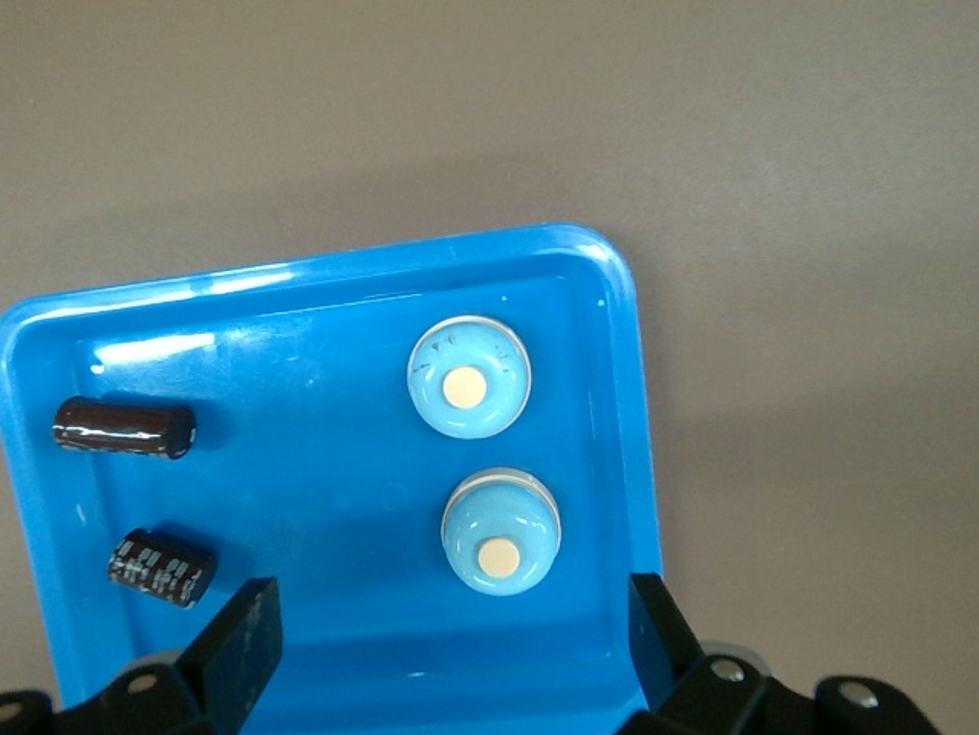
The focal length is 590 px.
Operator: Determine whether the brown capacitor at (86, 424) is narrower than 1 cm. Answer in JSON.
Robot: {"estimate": false}
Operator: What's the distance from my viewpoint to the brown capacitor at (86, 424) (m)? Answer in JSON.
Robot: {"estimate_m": 0.305}
